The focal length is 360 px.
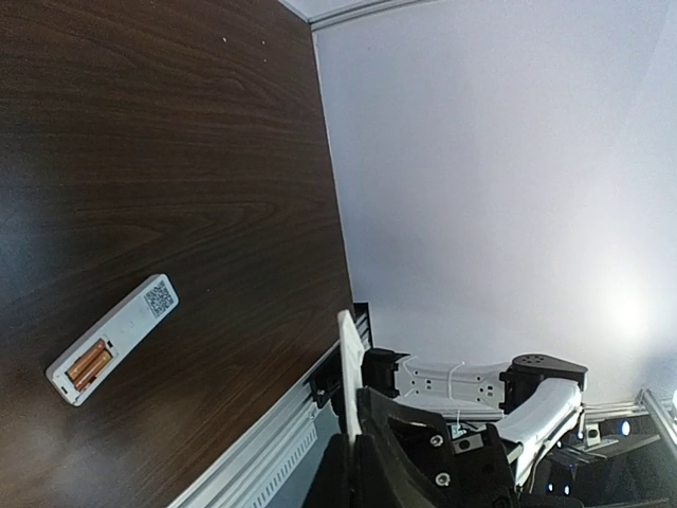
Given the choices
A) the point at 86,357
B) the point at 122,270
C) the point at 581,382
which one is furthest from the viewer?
the point at 581,382

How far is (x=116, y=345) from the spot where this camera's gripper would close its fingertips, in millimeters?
254

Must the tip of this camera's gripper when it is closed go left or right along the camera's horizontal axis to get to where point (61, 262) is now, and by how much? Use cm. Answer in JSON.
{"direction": "left", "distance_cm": 23.6}

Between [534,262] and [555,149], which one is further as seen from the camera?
[534,262]

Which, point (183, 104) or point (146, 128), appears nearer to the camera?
point (146, 128)

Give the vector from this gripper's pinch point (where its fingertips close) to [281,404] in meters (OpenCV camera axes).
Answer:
(-0.101, 0.160, 0.412)

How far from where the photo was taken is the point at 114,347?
0.251m

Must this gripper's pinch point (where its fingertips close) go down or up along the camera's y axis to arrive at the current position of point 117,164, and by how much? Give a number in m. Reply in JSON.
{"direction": "up", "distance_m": 0.148}

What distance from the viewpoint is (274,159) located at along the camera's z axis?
544 millimetres

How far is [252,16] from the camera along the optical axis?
48.8 cm

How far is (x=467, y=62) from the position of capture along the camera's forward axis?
65.8 centimetres

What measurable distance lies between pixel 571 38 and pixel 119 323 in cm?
91.7

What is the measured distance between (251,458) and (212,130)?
435 mm

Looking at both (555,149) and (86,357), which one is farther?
(555,149)

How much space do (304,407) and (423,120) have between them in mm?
624

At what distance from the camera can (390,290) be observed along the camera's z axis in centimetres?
82.9

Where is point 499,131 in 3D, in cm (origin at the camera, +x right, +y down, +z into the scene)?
(32.1, -27.9, 66.9)

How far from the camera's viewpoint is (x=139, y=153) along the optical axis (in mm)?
306

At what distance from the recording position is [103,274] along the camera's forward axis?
0.265 m

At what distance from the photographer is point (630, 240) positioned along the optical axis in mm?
607

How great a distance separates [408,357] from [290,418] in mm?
222

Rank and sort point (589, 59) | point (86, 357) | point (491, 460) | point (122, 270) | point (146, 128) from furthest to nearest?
point (589, 59), point (146, 128), point (122, 270), point (86, 357), point (491, 460)

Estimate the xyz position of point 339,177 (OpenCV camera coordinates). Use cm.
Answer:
(-2.0, -20.3, 81.4)

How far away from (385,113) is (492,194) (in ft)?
0.966

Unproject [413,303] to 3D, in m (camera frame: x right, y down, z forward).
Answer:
(0.153, 0.090, 0.817)

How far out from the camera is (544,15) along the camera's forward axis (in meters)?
0.567

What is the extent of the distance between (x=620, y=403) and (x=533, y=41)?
880mm
